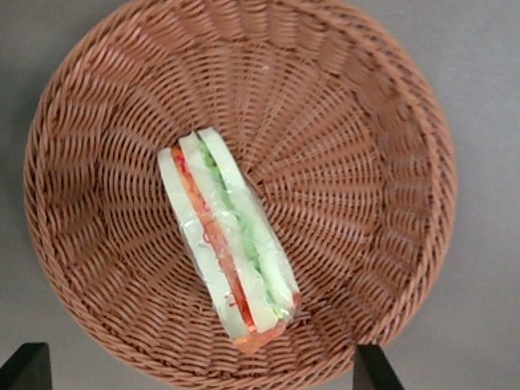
Operator: Give the pixel coordinates of a sandwich. Don't guess: give "can't see it" if it isn't shown.
Robot: (224, 236)
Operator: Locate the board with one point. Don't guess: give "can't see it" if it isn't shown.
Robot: can't see it
